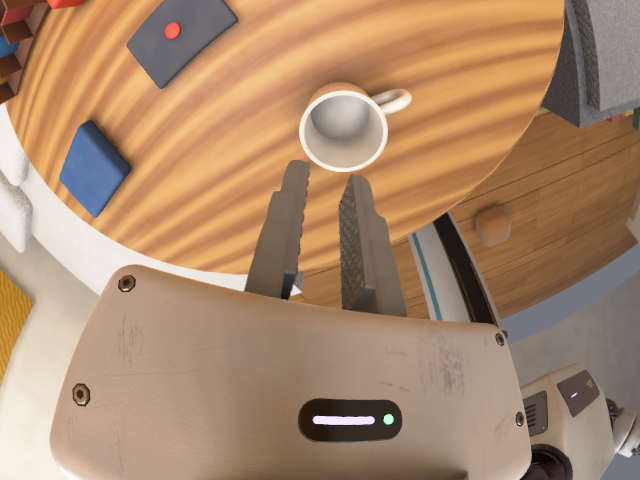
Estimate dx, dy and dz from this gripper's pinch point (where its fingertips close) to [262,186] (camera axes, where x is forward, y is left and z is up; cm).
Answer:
(19.7, 8.3, 3.5)

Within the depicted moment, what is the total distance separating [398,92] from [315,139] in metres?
0.101

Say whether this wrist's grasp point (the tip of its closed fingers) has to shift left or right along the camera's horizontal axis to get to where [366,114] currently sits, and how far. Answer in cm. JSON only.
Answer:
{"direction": "right", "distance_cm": 5.0}

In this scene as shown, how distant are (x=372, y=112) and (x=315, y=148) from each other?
7.6 cm

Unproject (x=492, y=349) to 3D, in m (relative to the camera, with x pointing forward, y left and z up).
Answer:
(0.052, -0.047, -0.030)

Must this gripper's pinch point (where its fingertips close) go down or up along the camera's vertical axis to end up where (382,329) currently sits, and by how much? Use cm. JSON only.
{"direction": "down", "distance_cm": 5.8}

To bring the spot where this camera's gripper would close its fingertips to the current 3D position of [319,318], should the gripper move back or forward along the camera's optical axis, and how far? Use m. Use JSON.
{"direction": "back", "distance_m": 0.093}

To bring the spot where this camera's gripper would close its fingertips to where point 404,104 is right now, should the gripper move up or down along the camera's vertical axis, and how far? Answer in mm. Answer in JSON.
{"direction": "up", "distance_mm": 83}

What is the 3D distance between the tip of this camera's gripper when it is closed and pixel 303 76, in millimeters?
170

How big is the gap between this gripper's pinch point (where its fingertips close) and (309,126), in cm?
13.5

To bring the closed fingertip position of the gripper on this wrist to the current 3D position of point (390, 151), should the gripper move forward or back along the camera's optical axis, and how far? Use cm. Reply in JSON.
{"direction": "forward", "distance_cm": 15.4}

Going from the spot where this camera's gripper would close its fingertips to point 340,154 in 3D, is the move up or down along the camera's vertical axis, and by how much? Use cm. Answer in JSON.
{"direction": "up", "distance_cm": 5.2}

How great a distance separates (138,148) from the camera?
286mm

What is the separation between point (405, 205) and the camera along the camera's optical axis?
35.3cm

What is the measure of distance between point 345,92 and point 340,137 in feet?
0.320

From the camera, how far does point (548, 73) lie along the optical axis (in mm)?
180

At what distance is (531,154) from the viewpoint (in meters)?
1.028

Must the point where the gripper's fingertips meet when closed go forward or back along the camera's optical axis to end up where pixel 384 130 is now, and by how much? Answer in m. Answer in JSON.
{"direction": "forward", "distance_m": 0.064}

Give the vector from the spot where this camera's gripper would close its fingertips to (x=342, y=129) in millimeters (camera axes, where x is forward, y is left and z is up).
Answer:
(132, -23, 90)

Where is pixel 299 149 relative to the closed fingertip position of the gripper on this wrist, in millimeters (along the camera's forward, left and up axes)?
(158, 29, 74)
